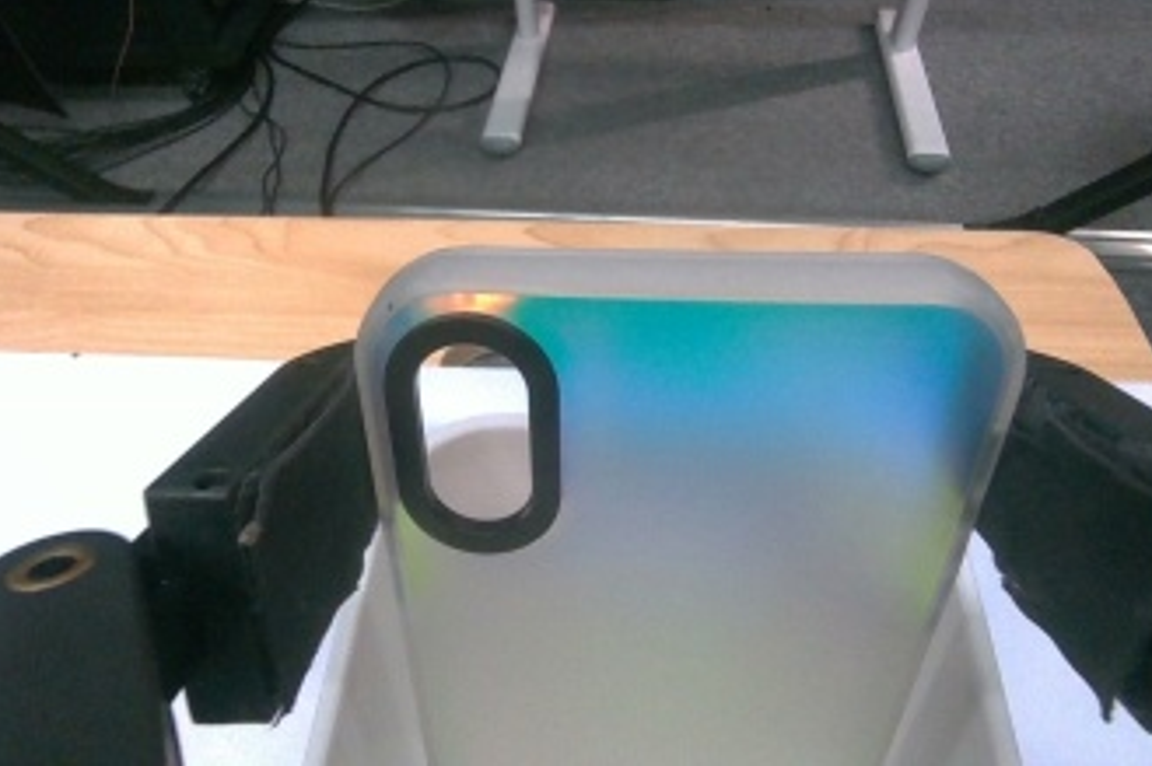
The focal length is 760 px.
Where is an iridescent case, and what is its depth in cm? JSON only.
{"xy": [674, 617], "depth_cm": 8.6}
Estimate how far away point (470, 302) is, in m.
0.07
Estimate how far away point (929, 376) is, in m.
0.07
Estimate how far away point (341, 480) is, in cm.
8.0
